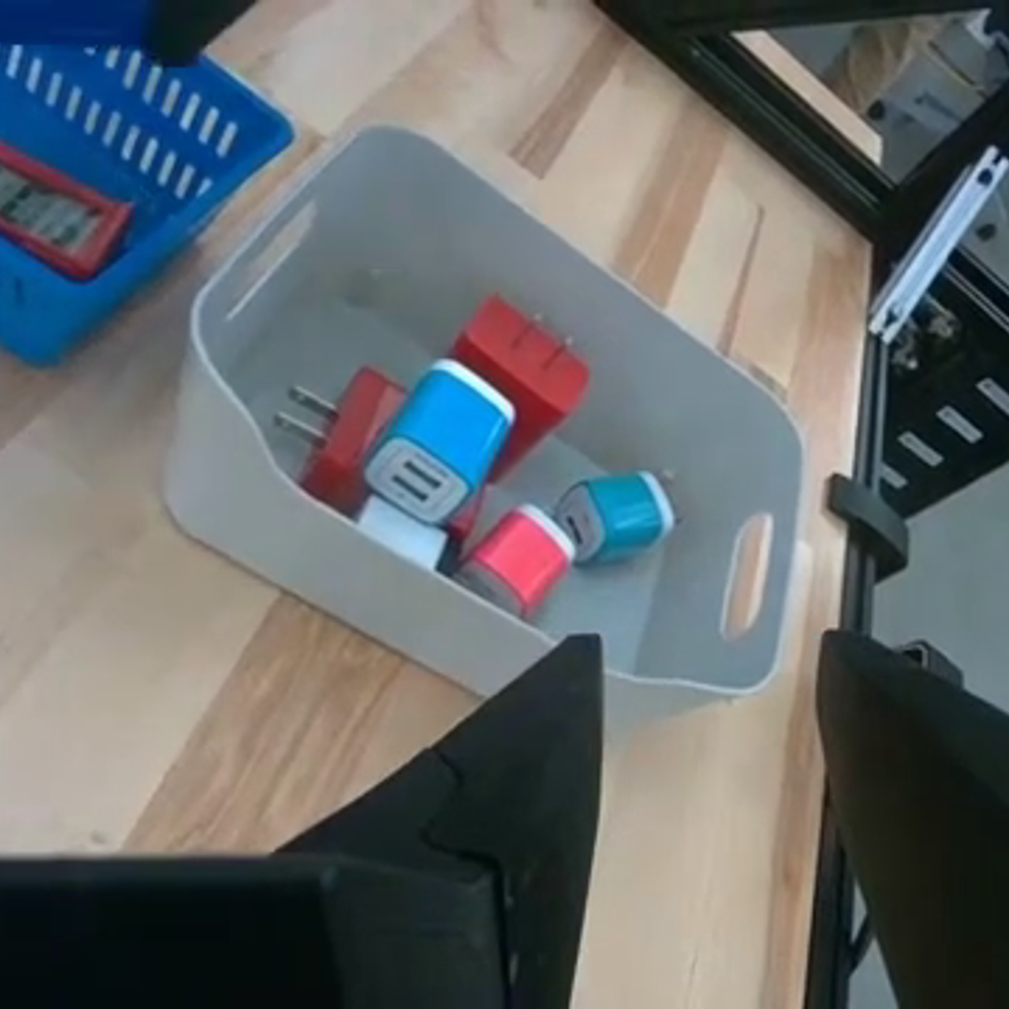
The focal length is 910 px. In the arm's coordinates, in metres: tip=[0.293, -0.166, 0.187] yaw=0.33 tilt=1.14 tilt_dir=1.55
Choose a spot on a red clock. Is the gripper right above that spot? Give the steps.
Red clock: pixel (4, 191)
Going straight down, the gripper lands at: (230, 966)
Error right in the picture ≈ -0.133 m
Error up in the picture ≈ 0.203 m
Picture right, in the arm's axes = (cos(yaw), sin(yaw)) = (cos(0.33), sin(0.33)) = (0.946, 0.324)
Picture up, in the arm's axes = (-sin(yaw), cos(yaw)) = (-0.324, 0.946)
Move = error right · picture right + error up · picture up = -0.133 · (0.946, 0.324) + 0.203 · (-0.324, 0.946) = (-0.192, 0.149) m
Target = tip + move = (0.293, -0.166) + (-0.192, 0.149) = (0.101, -0.017) m
Distance to move = √((-0.192)² + 0.149²) = 0.243 m
Lined up (within 0.02 m)? 0.243 ≥ 0.02, so no
